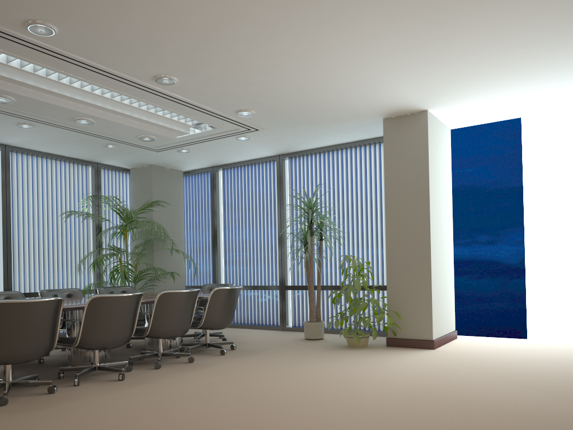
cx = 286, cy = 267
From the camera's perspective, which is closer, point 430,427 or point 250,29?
point 430,427

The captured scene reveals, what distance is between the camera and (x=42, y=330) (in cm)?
420

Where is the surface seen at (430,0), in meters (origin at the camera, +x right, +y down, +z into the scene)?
(1.08, -2.00, 3.70)

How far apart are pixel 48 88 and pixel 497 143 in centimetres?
3064

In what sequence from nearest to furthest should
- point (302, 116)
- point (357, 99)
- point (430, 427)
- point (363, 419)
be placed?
1. point (430, 427)
2. point (363, 419)
3. point (357, 99)
4. point (302, 116)

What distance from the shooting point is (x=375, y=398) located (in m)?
3.96

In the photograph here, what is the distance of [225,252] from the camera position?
30.9 ft

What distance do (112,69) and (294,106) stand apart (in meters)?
2.17

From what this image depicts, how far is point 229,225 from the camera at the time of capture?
935cm

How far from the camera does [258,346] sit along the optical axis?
269 inches

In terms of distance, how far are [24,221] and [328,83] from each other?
538 cm

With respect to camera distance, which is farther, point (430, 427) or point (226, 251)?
point (226, 251)

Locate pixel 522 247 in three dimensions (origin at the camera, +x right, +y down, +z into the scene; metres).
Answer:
(14.51, -1.21, 30.28)

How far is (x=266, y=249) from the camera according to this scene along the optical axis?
881 centimetres

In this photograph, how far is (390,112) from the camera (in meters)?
6.33

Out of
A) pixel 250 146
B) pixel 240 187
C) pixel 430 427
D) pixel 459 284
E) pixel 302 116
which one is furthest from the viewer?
pixel 459 284

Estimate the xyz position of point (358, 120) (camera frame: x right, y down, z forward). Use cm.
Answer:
(97, -198, 664)

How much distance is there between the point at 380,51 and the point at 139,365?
163 inches

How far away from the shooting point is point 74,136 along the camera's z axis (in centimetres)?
715

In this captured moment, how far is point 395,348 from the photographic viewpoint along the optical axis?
6392mm

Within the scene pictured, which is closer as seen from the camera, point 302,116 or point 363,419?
point 363,419

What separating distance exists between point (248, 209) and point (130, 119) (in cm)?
335

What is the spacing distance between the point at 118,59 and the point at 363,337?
431cm
